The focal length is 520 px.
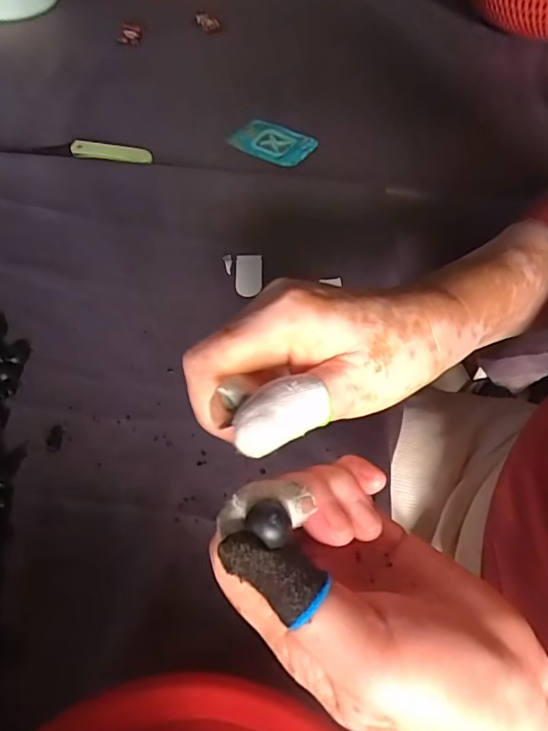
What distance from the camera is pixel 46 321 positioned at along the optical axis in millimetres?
433

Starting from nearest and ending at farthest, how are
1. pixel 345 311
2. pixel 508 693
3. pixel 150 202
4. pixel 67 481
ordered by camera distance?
pixel 508 693, pixel 345 311, pixel 67 481, pixel 150 202

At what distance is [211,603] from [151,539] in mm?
55

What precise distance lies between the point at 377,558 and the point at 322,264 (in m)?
0.401

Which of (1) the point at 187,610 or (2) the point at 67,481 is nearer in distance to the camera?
(1) the point at 187,610

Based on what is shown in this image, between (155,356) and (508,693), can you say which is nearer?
(508,693)

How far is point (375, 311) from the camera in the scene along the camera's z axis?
207 millimetres

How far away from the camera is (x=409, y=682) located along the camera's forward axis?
153 millimetres

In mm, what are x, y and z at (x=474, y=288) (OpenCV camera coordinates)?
(94, -36, 242)

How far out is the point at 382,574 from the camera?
0.654 ft

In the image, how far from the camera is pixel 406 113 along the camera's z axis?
3.915 ft

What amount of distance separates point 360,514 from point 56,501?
235 millimetres

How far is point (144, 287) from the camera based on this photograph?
1.477ft

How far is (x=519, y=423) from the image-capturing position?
1.415ft

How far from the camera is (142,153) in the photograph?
569 mm

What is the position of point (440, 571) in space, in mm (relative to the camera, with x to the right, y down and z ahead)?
(64, 79, 200)

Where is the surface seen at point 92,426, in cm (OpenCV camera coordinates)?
(-13.3, 4.5, 38.1)

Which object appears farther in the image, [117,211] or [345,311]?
[117,211]

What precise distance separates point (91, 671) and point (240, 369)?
8.43 inches

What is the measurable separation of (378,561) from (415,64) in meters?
1.185

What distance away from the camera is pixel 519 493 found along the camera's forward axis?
30.8cm

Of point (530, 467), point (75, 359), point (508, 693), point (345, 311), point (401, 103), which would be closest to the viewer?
point (508, 693)

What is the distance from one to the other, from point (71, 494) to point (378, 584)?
232 mm
